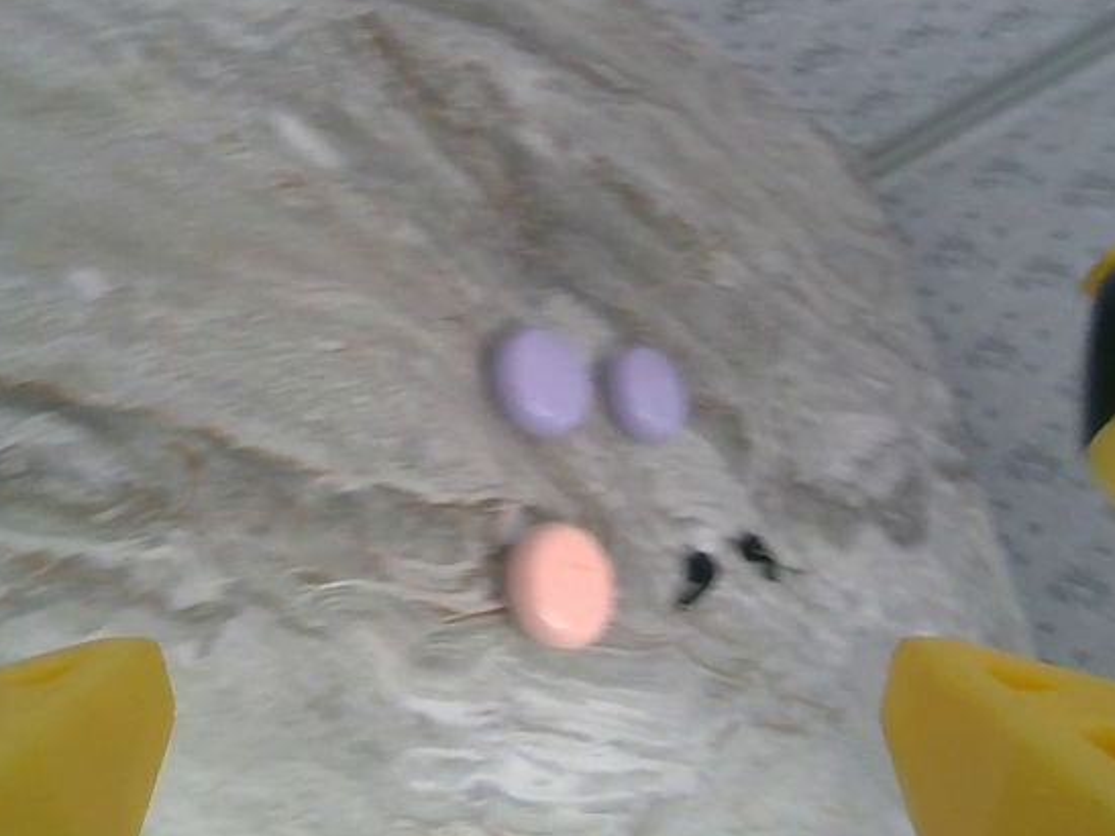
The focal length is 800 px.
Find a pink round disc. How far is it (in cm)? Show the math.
Location: (559, 565)
Edges: (560, 525), (560, 647)
Size in the image = 647 − 525 = 122 px
Physical size ≈ 4.6 cm
Depth = focal length × physical size / size in the image = 800 × 4.6 / 122 = 30.2 cm
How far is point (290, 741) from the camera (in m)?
0.235
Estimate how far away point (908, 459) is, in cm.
63.3
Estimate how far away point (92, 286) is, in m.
0.243
